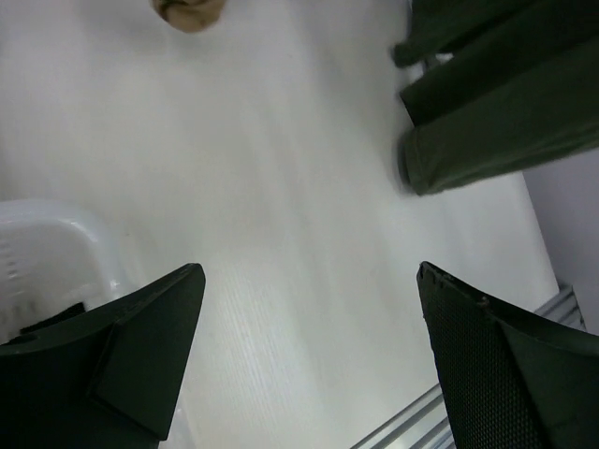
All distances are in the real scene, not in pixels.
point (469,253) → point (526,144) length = 23.1 centimetres
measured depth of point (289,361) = 37.3 centimetres
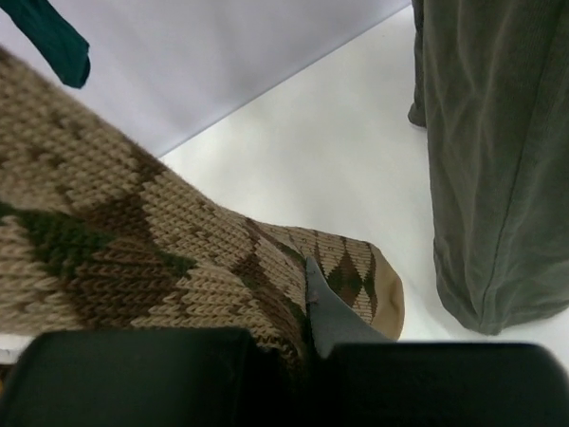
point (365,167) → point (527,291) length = 21.6 centimetres
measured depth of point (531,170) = 14.7 centimetres
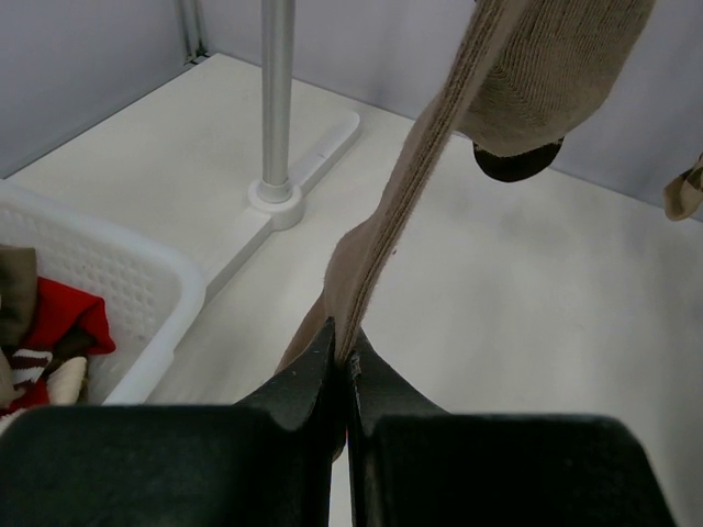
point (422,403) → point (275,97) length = 32.3 centimetres
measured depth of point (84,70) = 55.2 centimetres
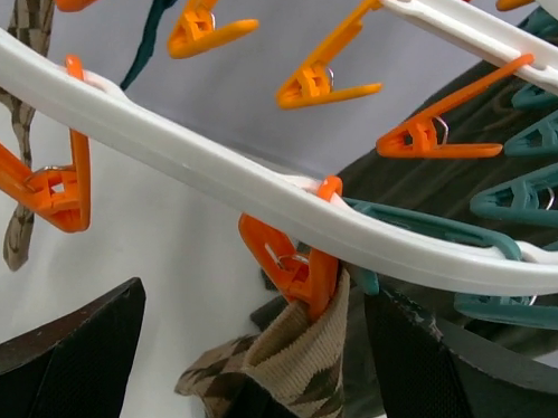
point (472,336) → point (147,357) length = 47.9 centimetres
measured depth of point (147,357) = 50.4 centimetres
